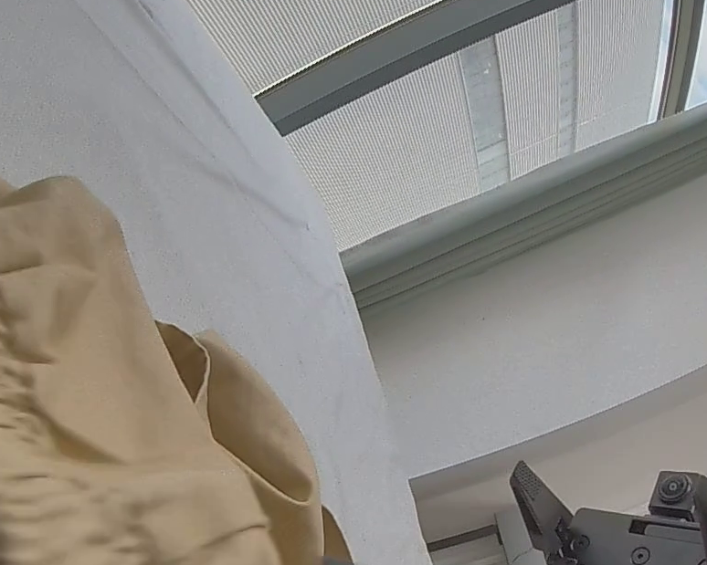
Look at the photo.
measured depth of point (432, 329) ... 2.08 metres
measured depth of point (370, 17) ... 1.33 metres
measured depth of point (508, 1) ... 1.31 metres
